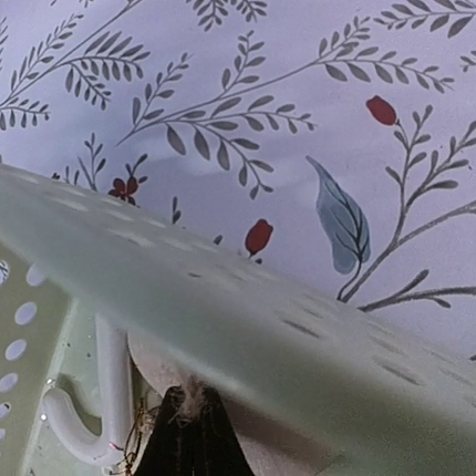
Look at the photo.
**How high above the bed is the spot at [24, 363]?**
1.6 cm

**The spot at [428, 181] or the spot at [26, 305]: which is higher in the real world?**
The spot at [26, 305]

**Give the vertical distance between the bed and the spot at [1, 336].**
2.9 cm

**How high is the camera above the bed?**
10.4 cm

